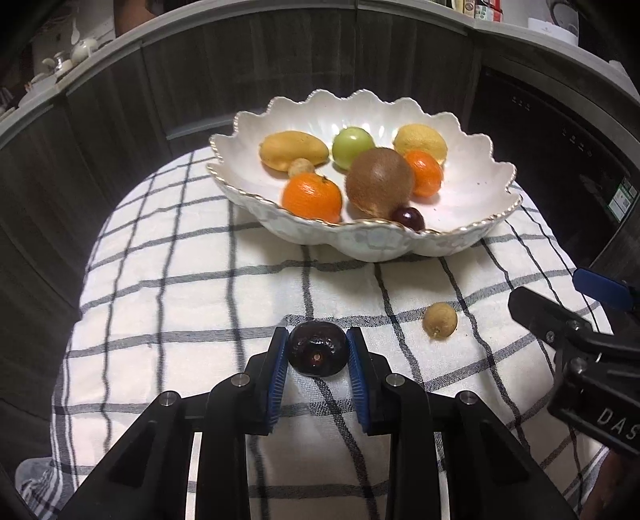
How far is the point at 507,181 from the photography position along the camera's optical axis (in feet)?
0.525

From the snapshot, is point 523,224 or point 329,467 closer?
point 329,467

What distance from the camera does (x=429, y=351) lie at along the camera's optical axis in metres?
0.141

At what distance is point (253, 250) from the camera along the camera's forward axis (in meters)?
0.196

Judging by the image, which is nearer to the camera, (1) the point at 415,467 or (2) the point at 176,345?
(1) the point at 415,467

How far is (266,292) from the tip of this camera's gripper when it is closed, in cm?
5.9

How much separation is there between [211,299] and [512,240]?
0.292 m

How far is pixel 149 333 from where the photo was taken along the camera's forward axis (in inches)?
5.87

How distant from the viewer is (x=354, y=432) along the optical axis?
114mm

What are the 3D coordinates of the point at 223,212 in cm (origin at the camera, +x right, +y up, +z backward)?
(-9.3, 5.9, -22.8)

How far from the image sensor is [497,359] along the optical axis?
5.19 inches

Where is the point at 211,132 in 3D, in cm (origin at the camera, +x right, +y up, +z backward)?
(-32.4, 42.7, -61.9)

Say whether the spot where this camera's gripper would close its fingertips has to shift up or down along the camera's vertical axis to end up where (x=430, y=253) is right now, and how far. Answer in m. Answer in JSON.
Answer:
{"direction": "up", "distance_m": 0.046}

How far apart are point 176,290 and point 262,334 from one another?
0.083 metres

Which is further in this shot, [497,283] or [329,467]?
[497,283]

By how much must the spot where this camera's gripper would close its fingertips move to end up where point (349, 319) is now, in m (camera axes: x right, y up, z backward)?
(0.022, 0.003, -0.027)

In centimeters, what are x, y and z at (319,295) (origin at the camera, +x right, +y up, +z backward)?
(0.1, -1.6, -17.0)

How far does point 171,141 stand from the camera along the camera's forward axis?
23.98 inches

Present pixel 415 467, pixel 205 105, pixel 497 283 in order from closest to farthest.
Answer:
pixel 415 467 < pixel 497 283 < pixel 205 105

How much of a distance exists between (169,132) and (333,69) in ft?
1.749

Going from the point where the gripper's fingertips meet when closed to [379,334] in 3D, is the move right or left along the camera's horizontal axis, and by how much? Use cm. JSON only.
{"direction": "right", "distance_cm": 4.0}

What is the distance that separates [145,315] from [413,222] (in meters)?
0.220

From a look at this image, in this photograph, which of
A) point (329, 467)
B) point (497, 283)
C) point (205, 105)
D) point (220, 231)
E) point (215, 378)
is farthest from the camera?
point (205, 105)

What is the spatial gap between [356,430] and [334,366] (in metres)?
0.049

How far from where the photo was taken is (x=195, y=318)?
0.521 ft

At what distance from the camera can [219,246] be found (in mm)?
200

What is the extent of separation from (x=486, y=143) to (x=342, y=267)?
0.217 meters
